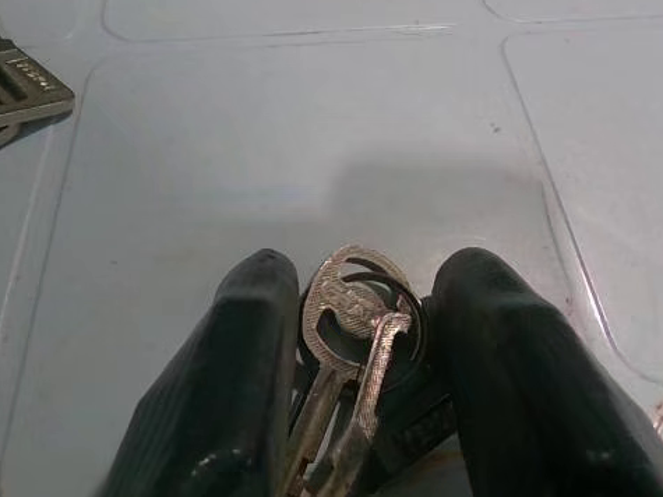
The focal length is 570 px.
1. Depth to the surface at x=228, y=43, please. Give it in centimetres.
14.7 centimetres, roughly.
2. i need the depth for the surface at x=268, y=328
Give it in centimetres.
7.4 centimetres.
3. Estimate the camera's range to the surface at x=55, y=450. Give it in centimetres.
I'd say 9.3 centimetres.
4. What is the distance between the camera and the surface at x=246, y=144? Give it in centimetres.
The depth is 13.1 centimetres.
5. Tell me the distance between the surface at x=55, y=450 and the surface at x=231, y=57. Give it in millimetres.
Best guess: 100 millimetres.
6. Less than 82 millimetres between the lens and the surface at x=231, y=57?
no
